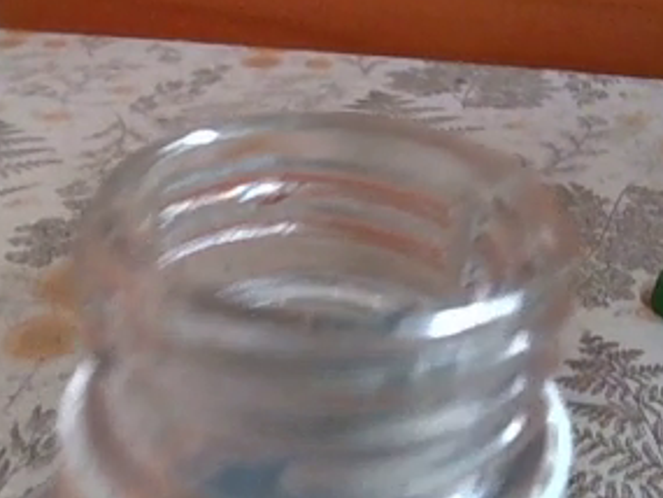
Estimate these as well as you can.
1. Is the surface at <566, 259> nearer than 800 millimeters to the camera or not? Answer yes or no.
Yes.
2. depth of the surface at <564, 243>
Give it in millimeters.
388 millimeters from the camera.
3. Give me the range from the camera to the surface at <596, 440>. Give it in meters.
Roughly 0.282 meters from the viewpoint.
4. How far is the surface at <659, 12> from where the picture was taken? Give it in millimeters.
About 641 millimeters from the camera.
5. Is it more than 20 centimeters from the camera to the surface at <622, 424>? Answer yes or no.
Yes.
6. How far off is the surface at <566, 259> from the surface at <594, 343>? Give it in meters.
Roughly 0.052 meters.
